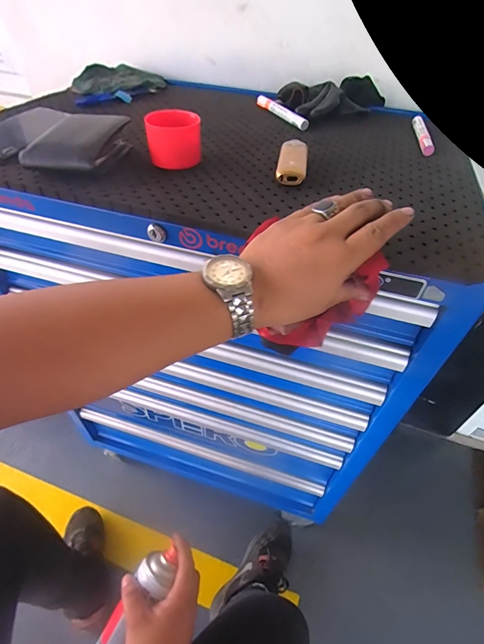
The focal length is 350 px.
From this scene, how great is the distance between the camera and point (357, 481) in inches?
44.83

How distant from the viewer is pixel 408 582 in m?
0.982

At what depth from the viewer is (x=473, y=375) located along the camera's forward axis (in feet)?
3.283

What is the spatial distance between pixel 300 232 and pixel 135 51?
1231 millimetres

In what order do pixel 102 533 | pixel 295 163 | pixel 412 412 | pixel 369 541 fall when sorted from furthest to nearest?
pixel 412 412 > pixel 369 541 > pixel 102 533 > pixel 295 163

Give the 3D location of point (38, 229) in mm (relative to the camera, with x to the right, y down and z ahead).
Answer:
(-259, -117, 442)

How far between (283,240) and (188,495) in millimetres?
1072

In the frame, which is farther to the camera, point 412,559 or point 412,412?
point 412,412

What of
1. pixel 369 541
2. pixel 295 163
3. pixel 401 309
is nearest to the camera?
pixel 401 309

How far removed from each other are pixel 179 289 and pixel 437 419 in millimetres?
1180

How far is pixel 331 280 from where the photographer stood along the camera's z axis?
288 millimetres

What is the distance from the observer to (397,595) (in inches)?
38.43

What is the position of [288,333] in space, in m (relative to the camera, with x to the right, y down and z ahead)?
(0.049, 0.013, 0.373)

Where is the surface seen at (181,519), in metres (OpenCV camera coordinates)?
(-0.194, 0.634, 1.114)

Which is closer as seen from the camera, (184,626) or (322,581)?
(184,626)

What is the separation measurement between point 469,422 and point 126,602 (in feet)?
3.662

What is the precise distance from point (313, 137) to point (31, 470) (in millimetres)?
1282

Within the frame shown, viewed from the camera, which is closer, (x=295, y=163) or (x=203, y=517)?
(x=295, y=163)

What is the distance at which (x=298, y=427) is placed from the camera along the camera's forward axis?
616mm

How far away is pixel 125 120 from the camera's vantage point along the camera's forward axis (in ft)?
1.418

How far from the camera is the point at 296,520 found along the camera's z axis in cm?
95.0

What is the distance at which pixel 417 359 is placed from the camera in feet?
1.311

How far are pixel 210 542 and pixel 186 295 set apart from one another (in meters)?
1.080
